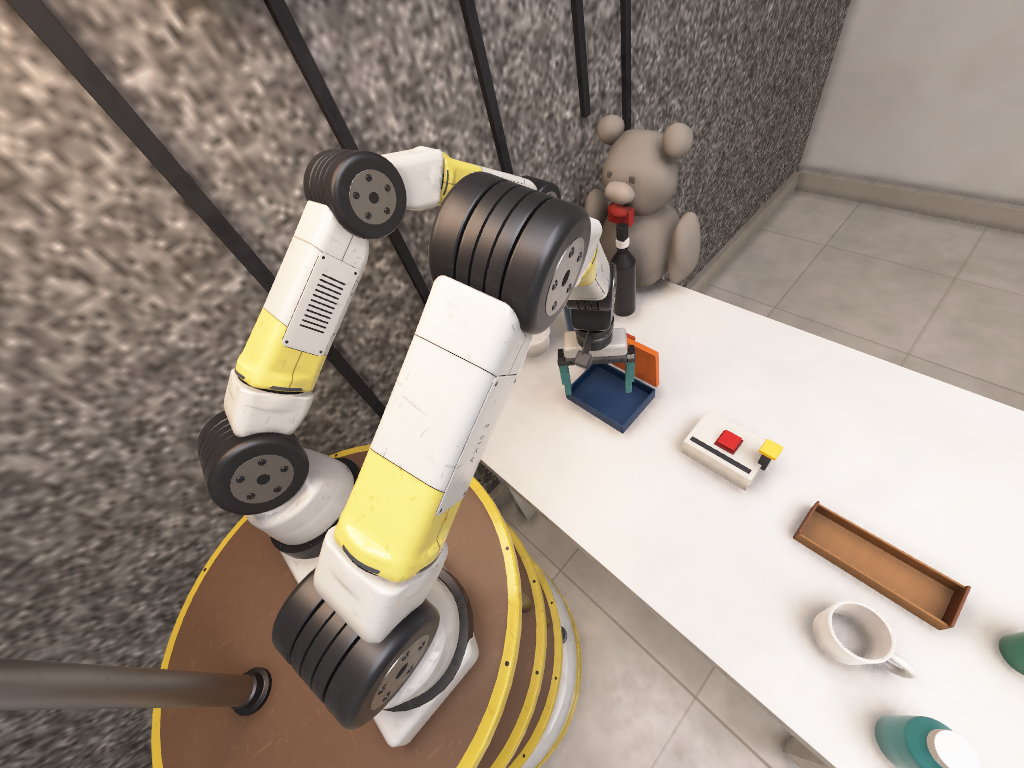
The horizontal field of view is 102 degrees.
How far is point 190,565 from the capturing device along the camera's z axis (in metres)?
0.825

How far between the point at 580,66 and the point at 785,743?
171.6cm

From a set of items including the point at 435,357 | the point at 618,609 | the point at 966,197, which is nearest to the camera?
the point at 435,357

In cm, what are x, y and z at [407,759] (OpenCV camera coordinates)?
(-12.8, 45.9, 50.8)

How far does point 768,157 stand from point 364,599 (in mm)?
2392

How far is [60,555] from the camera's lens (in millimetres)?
656

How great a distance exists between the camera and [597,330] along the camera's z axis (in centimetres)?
68.9

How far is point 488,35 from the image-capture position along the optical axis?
29.27 inches

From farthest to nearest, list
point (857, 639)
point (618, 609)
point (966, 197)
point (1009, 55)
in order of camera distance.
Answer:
1. point (966, 197)
2. point (1009, 55)
3. point (618, 609)
4. point (857, 639)

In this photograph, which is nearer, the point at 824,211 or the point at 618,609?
the point at 618,609

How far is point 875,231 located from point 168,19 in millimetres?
2678

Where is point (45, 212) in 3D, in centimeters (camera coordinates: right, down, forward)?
(-53.8, -19.8, 48.0)

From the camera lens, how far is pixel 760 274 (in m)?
2.027

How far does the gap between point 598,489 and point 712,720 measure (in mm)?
843

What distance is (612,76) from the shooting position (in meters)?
1.001

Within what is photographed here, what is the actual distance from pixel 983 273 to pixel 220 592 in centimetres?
280.9

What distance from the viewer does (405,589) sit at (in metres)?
0.349

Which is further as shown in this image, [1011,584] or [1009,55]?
[1009,55]

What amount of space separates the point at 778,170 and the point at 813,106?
0.307m

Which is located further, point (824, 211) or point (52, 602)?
point (824, 211)

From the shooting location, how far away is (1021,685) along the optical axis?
0.550 meters

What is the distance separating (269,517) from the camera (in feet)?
1.923

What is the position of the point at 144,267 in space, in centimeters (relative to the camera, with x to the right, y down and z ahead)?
(-49.8, -15.8, 56.4)
